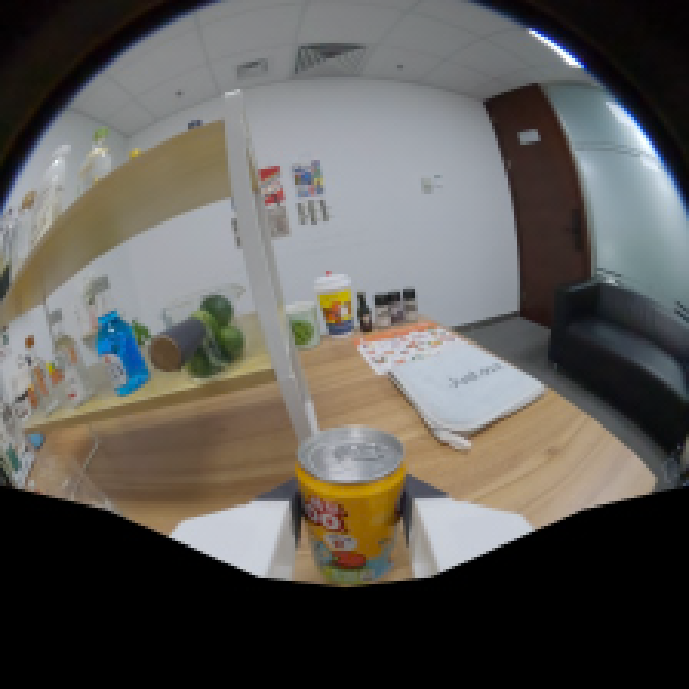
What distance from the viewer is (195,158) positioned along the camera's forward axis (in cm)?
13.4

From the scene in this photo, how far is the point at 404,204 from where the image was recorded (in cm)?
187.9

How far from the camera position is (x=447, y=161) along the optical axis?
71.15 inches

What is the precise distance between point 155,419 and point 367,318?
528 mm

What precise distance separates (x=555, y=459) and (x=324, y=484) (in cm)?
27.1

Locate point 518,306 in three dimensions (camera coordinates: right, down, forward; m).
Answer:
(1.885, -0.439, 2.459)

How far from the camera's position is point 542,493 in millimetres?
173

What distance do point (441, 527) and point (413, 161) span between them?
2.377m

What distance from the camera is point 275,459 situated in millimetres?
303

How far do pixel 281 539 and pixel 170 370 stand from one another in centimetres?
9.1

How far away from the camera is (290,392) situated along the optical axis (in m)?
0.172

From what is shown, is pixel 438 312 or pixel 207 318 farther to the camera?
pixel 438 312

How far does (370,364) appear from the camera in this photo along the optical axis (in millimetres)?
498

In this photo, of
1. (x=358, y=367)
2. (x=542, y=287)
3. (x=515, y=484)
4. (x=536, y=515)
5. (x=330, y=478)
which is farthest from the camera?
(x=542, y=287)

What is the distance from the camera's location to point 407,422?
0.329 m

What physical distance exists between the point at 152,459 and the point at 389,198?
212.4cm

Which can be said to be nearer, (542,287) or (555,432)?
(555,432)

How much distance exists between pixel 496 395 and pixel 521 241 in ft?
8.837

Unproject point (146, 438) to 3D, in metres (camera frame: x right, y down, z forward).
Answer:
(-0.356, 0.165, 0.361)

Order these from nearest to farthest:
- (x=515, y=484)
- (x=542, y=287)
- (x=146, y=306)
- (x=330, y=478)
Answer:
(x=330, y=478) < (x=515, y=484) < (x=146, y=306) < (x=542, y=287)

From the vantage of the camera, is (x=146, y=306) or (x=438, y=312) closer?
(x=146, y=306)

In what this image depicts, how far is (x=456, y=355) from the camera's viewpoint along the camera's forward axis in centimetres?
43.1

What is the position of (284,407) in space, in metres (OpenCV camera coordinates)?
(-0.095, 0.097, 0.410)
